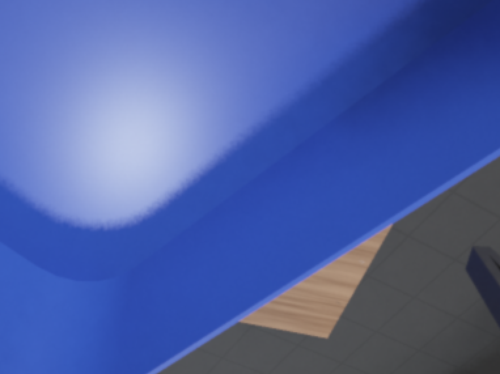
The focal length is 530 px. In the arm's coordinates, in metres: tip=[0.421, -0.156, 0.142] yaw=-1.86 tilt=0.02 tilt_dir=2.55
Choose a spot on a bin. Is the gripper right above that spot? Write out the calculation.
Bin: pixel (170, 58)
Spot straight below the gripper: (203, 43)
Offset right in the picture ≈ -0.013 m
Offset up in the picture ≈ -0.006 m
Picture right, in the arm's axes = (cos(yaw), sin(yaw)) = (cos(-1.86), sin(-1.86)) = (-0.285, -0.958)
Picture up, in the arm's axes = (-sin(yaw), cos(yaw)) = (0.958, -0.285)
Move = offset right · picture right + offset up · picture up = -0.013 · (-0.285, -0.958) + (-0.006) · (0.958, -0.285) = (-0.002, 0.014) m
Goal = tip + move = (0.421, -0.156) + (-0.002, 0.014) = (0.419, -0.142) m
Length of the move = √((-0.002)² + 0.014²) = 0.014 m
Lined up (within 0.02 m)? 0.014 < 0.02, so yes
